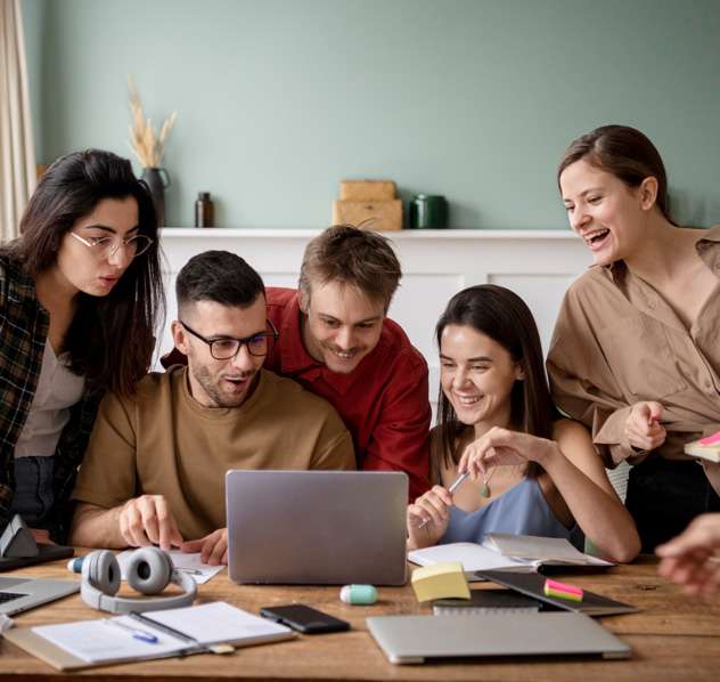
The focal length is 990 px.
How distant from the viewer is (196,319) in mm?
2188

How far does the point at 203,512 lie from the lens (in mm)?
2223

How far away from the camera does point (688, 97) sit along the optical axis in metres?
4.88

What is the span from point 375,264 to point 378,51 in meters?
2.92

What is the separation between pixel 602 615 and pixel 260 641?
541 millimetres

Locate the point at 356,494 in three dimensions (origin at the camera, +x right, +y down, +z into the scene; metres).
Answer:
(-0.01, 0.26, 1.71)

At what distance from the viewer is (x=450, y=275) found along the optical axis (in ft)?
16.3

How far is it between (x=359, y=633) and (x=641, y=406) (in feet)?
3.04

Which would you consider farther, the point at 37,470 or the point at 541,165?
the point at 541,165

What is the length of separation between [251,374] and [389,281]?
0.41 m

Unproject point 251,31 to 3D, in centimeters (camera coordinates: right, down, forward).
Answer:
(-55, -155, 498)

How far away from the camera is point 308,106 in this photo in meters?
4.99

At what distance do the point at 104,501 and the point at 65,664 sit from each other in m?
0.88

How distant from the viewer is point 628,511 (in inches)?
91.2

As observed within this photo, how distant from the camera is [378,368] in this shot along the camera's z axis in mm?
2436

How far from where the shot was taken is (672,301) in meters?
2.36

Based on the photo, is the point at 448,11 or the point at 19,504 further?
the point at 448,11

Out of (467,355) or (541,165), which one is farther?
(541,165)

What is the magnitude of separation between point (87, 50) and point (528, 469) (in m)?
3.75

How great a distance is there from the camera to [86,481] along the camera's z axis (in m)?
2.18

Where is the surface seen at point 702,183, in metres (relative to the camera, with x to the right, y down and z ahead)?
(1.68, -0.78, 4.88)
